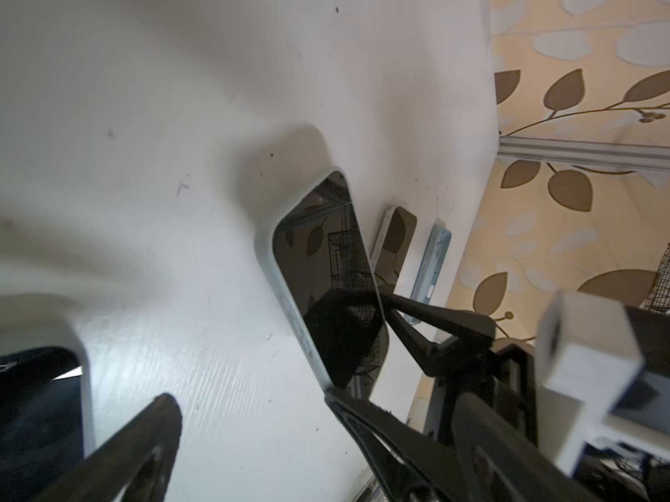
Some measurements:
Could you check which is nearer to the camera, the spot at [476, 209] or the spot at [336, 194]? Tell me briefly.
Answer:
The spot at [336, 194], it seems.
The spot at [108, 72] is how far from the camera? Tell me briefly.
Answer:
Looks like 3 inches.
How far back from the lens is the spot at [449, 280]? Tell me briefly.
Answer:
The depth is 25 inches.
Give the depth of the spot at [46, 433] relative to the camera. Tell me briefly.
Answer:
Maybe 3 inches.
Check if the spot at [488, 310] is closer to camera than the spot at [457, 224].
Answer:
no
